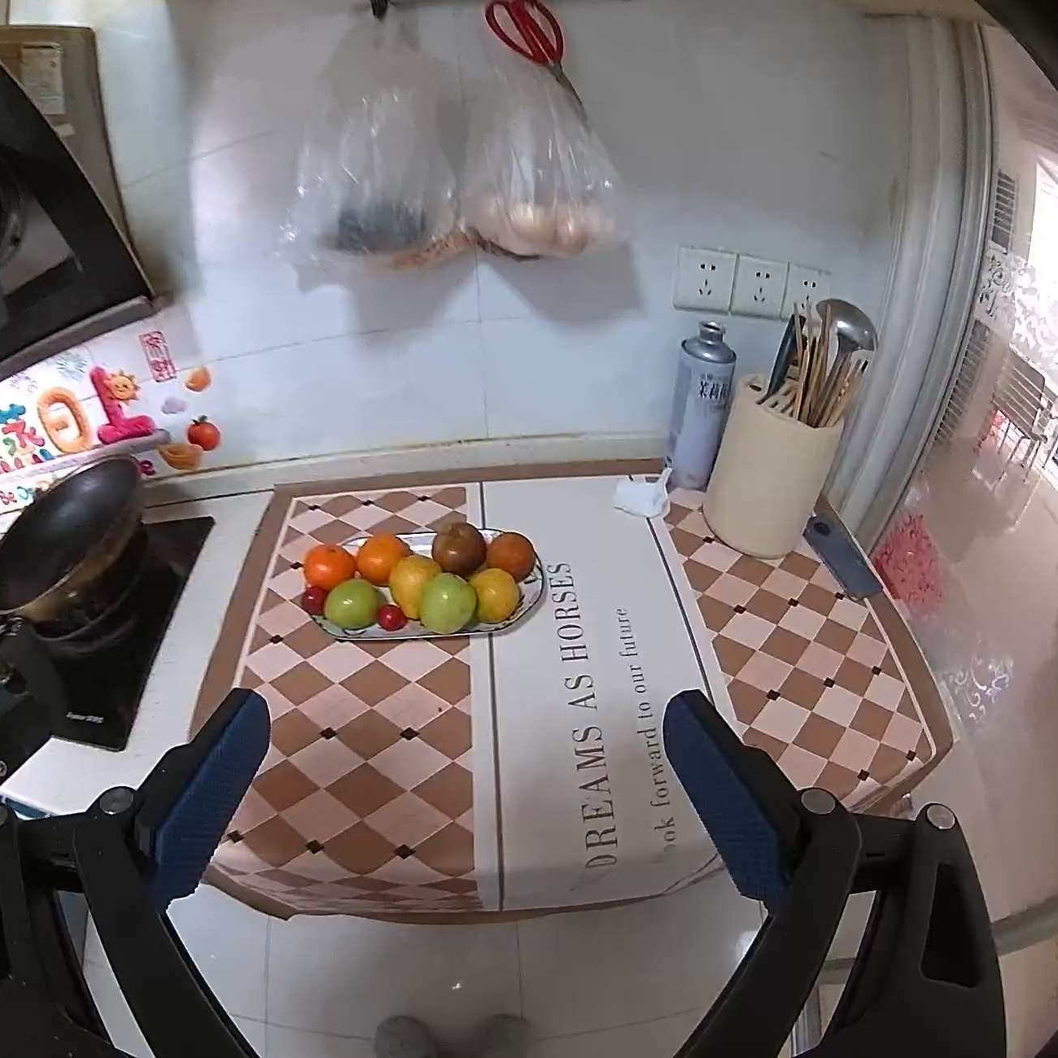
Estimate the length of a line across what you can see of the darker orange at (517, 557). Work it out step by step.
Physical span ~ 5.6 cm
Opposite edges: (488, 545), (534, 564)
Apparent span = sqrt((534 - 488)**2 + (564 - 545)**2) = 50 px
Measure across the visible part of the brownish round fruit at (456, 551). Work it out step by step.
Physical span ~ 5.9 cm
Opposite edges: (439, 564), (481, 534)
Apparent span = sqrt((481 - 439)**2 + (564 - 534)**2) = 52 px
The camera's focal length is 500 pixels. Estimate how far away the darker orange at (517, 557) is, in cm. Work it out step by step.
Distance from the camera = focal length * physical span / apparent span = 500 * 5.6 / 50 = 56.0 cm
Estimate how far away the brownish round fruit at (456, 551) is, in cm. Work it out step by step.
Distance from the camera = focal length * physical span / apparent span = 500 * 5.9 / 52 = 56.7 cm
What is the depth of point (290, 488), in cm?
77.2
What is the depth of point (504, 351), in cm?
64.4
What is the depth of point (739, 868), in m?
0.072
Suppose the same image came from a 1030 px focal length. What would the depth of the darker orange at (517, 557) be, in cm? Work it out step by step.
Distance from the camera = focal length * physical span / apparent span = 1030 * 5.6 / 50 = 115.4 cm
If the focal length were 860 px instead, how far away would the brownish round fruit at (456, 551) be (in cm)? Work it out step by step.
Distance from the camera = focal length * physical span / apparent span = 860 * 5.9 / 52 = 97.6 cm
